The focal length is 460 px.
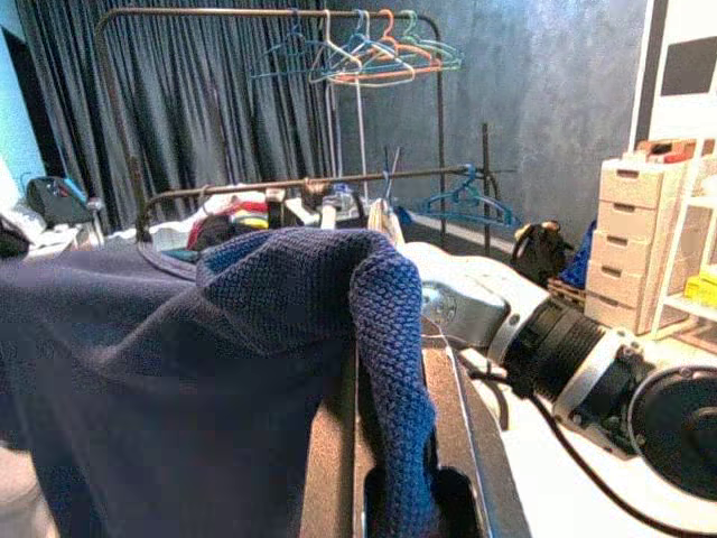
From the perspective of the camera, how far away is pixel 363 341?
69mm

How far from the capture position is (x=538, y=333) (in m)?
0.29

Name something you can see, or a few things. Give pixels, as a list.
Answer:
- clothes rack (247,12)

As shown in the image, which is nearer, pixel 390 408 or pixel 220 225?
pixel 390 408

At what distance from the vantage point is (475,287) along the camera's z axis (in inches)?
12.14

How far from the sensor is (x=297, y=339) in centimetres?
9.3

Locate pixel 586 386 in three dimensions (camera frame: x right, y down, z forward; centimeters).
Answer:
(13.2, 7.0, 26.6)

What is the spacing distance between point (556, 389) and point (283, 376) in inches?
8.88

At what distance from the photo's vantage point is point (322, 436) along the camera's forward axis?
66mm

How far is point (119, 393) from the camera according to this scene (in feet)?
0.45

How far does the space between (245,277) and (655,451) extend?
10.07 inches

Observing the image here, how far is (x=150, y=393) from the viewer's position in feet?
0.43

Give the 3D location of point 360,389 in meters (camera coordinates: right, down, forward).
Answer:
(0.000, 0.019, 0.069)

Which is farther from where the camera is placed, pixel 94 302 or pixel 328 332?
pixel 94 302

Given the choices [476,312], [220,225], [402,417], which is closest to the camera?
[402,417]

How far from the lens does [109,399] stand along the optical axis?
0.14 metres

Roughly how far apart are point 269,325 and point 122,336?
70 mm

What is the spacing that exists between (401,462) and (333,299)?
33 mm
